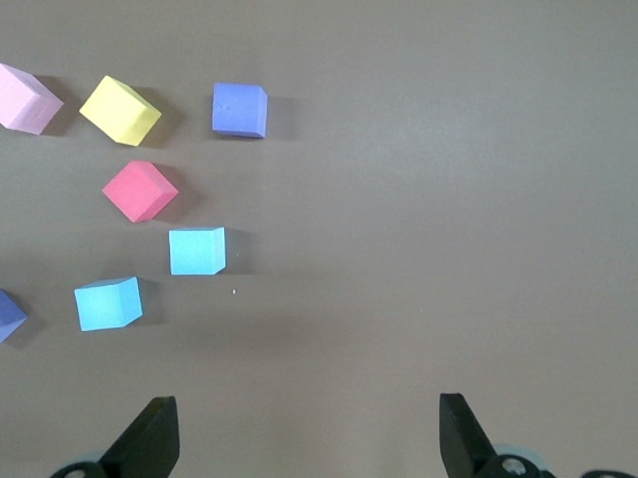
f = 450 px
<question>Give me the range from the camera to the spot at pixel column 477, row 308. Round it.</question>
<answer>0.65 m</answer>
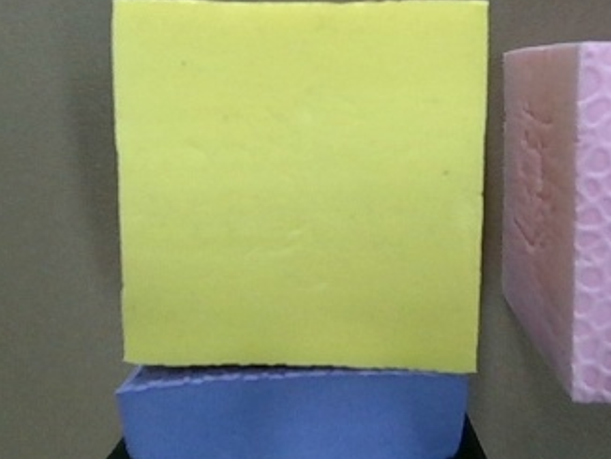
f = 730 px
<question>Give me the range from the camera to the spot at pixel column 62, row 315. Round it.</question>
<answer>0.19 m</answer>
